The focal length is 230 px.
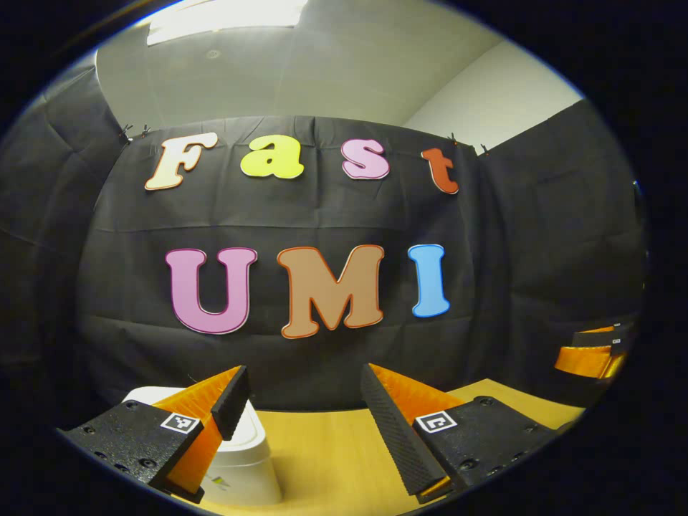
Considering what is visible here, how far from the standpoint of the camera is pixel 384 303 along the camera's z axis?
0.712m

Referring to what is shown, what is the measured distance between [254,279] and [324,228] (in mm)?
278

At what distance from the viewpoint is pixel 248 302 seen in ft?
2.002

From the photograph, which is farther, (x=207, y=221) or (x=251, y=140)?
(x=251, y=140)

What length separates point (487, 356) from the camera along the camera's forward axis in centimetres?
72.0

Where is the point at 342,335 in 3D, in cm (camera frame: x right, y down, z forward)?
(0.0, 27.1, 66.8)

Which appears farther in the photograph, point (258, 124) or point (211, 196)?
point (258, 124)

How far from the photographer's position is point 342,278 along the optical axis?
68.0 centimetres

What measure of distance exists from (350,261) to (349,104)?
1906mm

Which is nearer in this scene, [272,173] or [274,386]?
[274,386]

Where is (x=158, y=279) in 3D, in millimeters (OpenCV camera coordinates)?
(-588, 77, 542)

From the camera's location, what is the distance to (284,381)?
601mm

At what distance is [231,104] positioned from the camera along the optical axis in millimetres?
1427

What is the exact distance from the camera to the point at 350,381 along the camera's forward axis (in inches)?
25.73

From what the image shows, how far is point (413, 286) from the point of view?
2.414 feet

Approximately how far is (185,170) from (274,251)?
504mm

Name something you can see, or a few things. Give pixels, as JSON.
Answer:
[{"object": "wooden table", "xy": [330, 451]}, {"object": "white desktop bin", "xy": [242, 459]}]

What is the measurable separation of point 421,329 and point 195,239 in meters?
0.821
